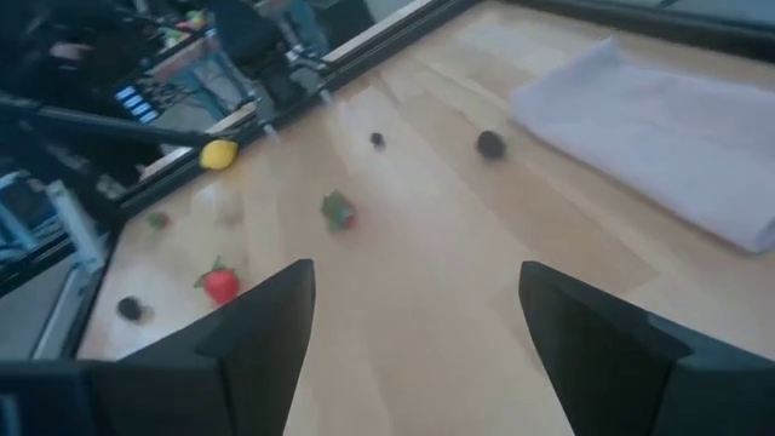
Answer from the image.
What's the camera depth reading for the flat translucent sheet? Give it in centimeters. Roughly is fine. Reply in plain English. The depth is 31 cm.
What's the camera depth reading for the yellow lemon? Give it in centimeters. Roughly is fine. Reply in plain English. The depth is 62 cm.
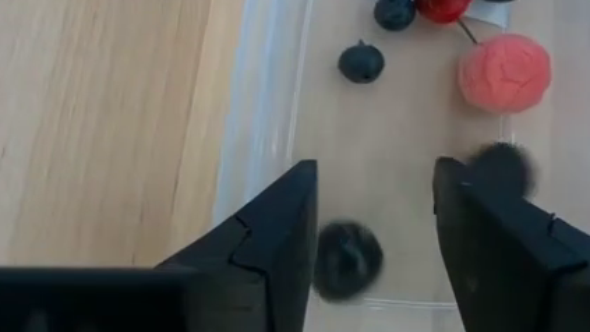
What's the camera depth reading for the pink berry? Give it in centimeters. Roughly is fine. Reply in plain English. The depth is 16 cm.
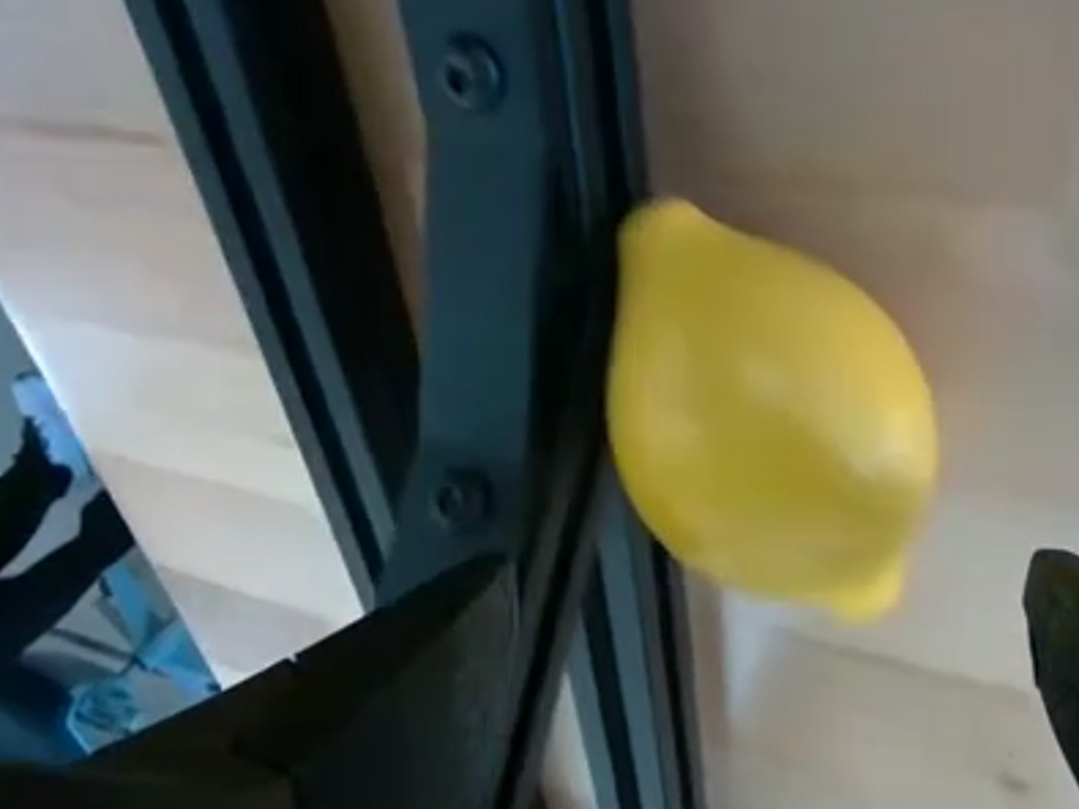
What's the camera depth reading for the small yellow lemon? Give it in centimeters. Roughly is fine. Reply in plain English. The depth is 10 cm.
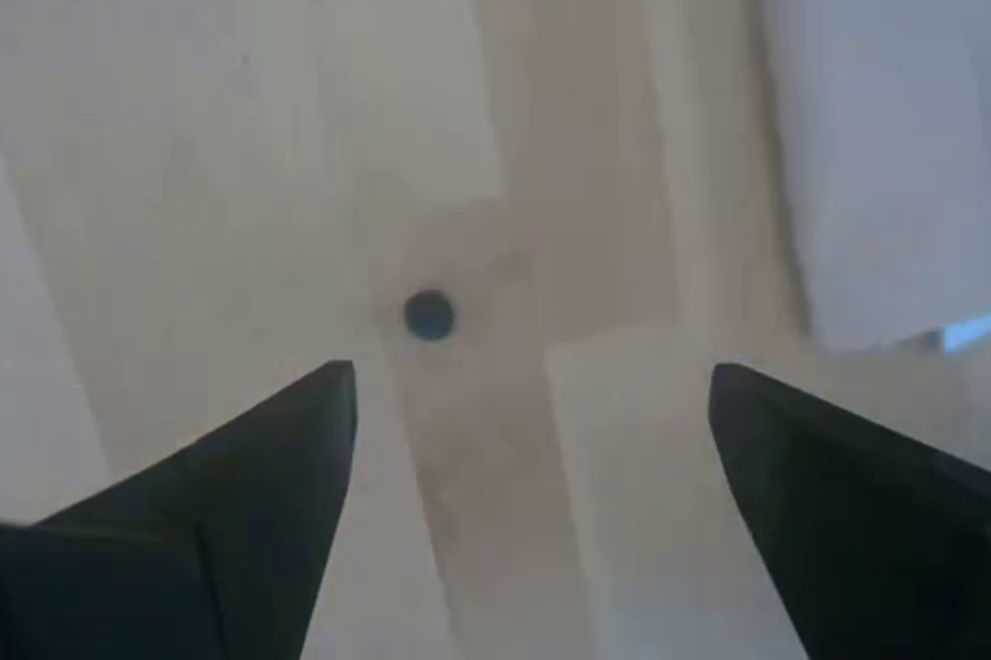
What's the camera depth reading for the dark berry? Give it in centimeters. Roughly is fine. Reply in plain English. The depth is 20 cm.
